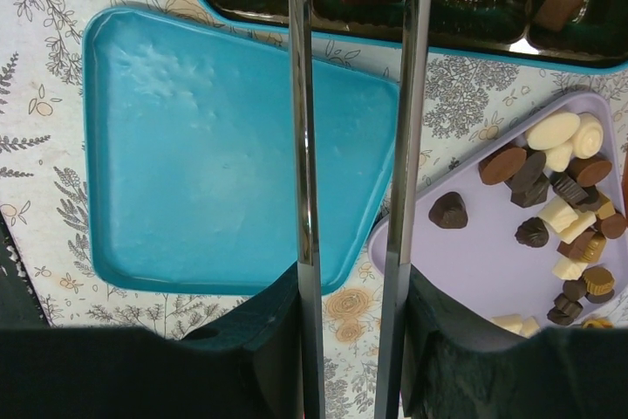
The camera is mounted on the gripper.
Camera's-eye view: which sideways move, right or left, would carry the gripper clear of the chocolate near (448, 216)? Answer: left
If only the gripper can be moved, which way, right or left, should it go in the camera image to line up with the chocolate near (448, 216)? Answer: right
